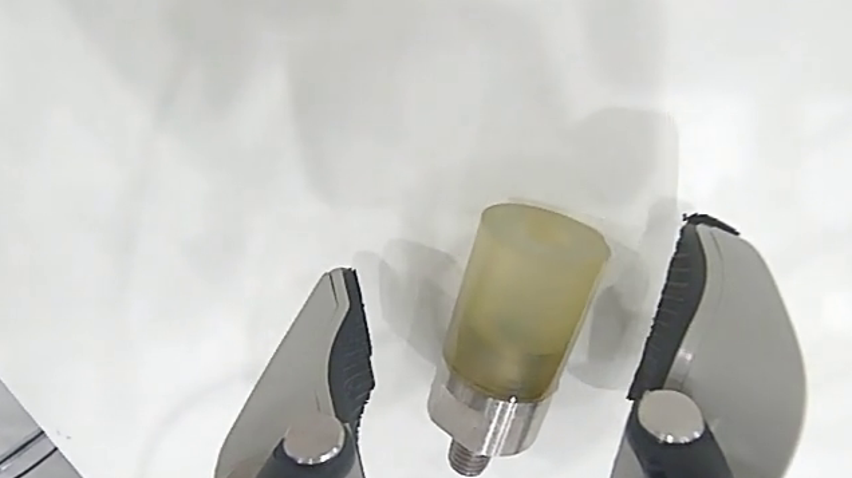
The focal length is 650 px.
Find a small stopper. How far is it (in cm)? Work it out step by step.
Location: (513, 331)
Opposite edges: (448, 322), (568, 360)
Size in the image = √((568 - 448)² + (360 - 322)²) = 126 px
Physical size ≈ 2.5 cm
Distance from the camera = focal length × physical size / size in the image = 650 × 2.5 / 126 = 12.9 cm
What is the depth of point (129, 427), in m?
0.17
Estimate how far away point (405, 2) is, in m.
0.12
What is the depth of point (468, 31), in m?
0.12
